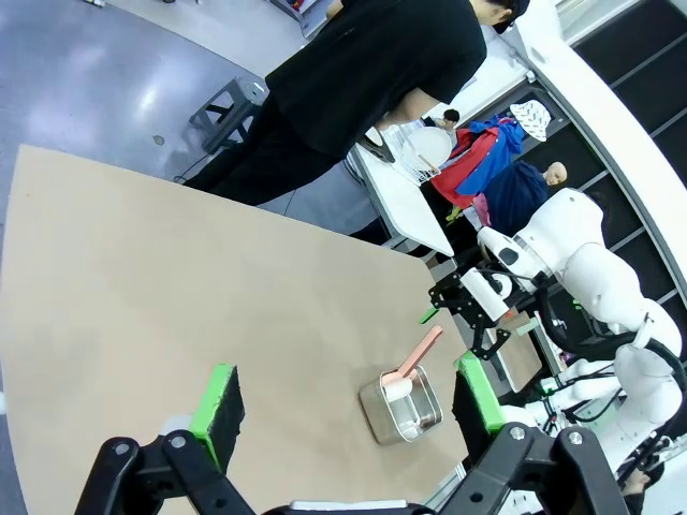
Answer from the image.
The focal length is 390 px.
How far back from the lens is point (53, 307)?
12.6 in
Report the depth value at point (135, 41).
85.3 in
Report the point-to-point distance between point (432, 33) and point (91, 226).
35.3 in
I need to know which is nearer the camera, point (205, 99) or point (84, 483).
point (84, 483)
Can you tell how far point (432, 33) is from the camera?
34.2 in
